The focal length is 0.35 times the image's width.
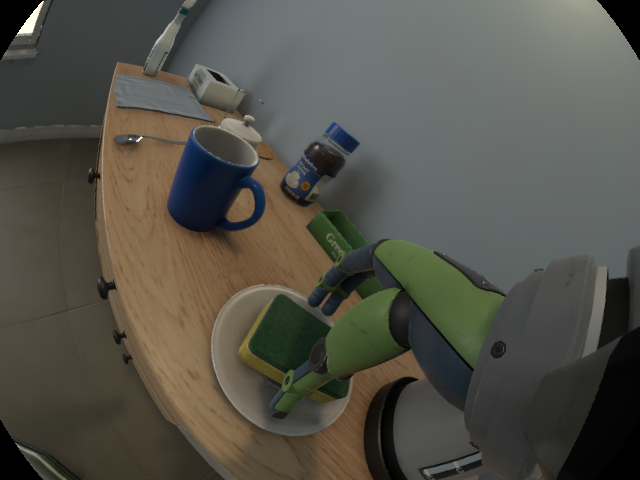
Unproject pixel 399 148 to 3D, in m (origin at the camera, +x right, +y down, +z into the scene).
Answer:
(0.157, -0.181, 0.393)

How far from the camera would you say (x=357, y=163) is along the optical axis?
0.443 meters

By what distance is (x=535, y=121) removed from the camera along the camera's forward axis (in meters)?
0.233

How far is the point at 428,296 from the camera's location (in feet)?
0.211

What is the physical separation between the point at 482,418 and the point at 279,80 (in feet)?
2.333

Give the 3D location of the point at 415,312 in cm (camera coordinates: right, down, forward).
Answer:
(3.2, 2.4, 6.6)

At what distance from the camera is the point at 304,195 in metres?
0.405

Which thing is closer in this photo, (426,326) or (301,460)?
(426,326)

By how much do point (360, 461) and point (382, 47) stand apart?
71.3 centimetres

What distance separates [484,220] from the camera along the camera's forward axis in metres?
0.329

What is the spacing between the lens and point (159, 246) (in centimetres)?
17.6

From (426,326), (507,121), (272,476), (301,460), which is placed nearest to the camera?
(426,326)

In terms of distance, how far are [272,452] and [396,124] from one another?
522 millimetres

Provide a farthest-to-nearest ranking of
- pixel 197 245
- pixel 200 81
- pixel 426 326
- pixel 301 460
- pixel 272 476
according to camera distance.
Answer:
pixel 200 81, pixel 197 245, pixel 301 460, pixel 272 476, pixel 426 326

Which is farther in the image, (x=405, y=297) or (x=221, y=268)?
(x=221, y=268)

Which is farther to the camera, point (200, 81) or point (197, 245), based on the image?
point (200, 81)

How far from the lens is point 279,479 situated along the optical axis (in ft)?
0.318

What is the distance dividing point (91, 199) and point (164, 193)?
3.954 feet

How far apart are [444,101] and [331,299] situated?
0.421 metres

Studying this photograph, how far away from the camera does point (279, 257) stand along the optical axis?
28.9 cm

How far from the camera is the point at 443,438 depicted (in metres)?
0.118

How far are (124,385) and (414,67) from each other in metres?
1.283

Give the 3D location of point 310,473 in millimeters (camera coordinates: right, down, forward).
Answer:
(-8, 199, 112)
